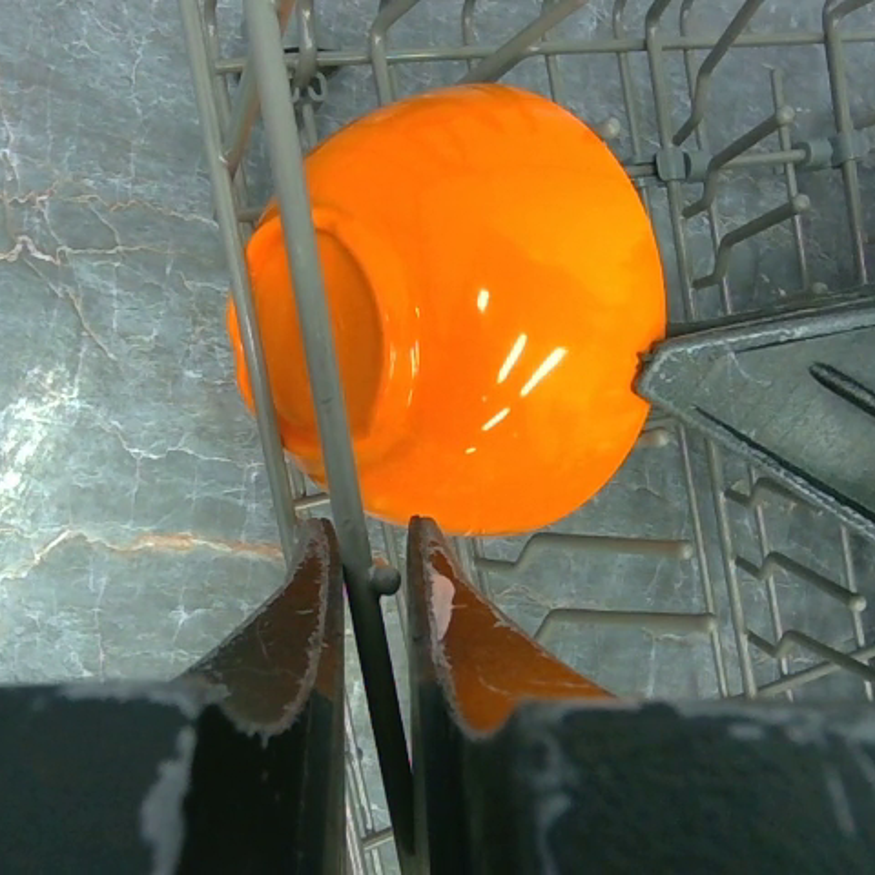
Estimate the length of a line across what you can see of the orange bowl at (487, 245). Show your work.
True span ≈ 10.2 cm
Opposite edges: (459, 88), (537, 528)
Span in the image = √((537 - 459)² + (528 - 88)²) = 447 px
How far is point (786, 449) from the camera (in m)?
0.170
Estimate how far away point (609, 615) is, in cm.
31.4
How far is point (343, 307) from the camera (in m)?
0.161
